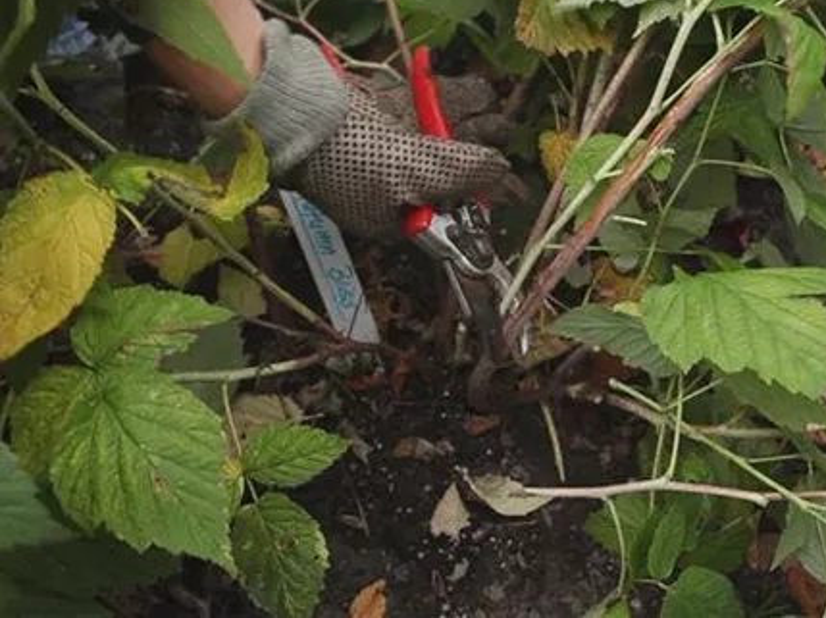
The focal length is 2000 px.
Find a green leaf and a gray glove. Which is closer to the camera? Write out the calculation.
Green leaf: pixel (131, 457), depth ~ 104.6 cm
Gray glove: pixel (353, 143), depth ~ 128.8 cm
Comparison: 104.6 < 128.8
Closer to the camera: green leaf
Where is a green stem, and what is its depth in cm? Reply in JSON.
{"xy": [251, 268], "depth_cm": 123.1}
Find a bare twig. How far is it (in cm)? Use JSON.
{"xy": [699, 489], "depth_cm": 115.3}
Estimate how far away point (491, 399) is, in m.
1.309
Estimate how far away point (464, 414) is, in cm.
133.0
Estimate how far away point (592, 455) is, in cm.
132.2
